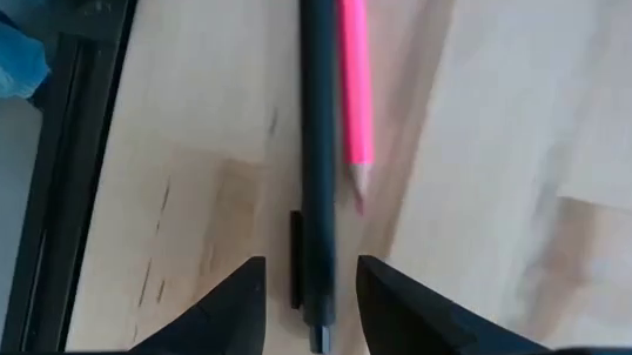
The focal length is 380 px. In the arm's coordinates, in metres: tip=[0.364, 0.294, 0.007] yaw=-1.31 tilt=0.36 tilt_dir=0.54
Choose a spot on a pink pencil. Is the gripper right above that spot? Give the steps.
Pink pencil: pixel (354, 89)
Where the gripper would land: (317, 268)
Error right in the image ~ 0.011 m
Error up in the image ~ 0.053 m
Image right, in the arm's axes = (cos(yaw), sin(yaw)) = (cos(-1.31), sin(-1.31)) = (0.258, -0.966)
Image up, in the arm's axes = (-sin(yaw), cos(yaw)) = (0.966, 0.258)
Move = error right * image right + error up * image up = 0.011 * (0.258, -0.966) + 0.053 * (0.966, 0.258) = (0.054, 0.003) m
New position = tip + move = (0.364, 0.294) + (0.054, 0.003) = (0.418, 0.297) m
Distance to move = sqrt(0.054**2 + 0.003**2) = 0.054 m
Lined up (within 0.02 m)? 0.054 >= 0.02, so no
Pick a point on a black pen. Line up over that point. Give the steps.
Black pen: pixel (316, 159)
Where the gripper would land: (317, 268)
Error right in the image ~ -0.001 m
Error up in the image ~ 0.032 m
Image right, in the arm's axes = (cos(yaw), sin(yaw)) = (cos(-1.31), sin(-1.31)) = (0.258, -0.966)
Image up, in the arm's axes = (-sin(yaw), cos(yaw)) = (0.966, 0.258)
Move = error right * image right + error up * image up = -0.001 * (0.258, -0.966) + 0.032 * (0.966, 0.258) = (0.031, 0.009) m
New position = tip + move = (0.364, 0.294) + (0.031, 0.009) = (0.395, 0.303) m
Distance to move = sqrt(0.031**2 + 0.009**2) = 0.032 m
Lined up before the move (within 0.02 m)? 0.032 >= 0.02, so no
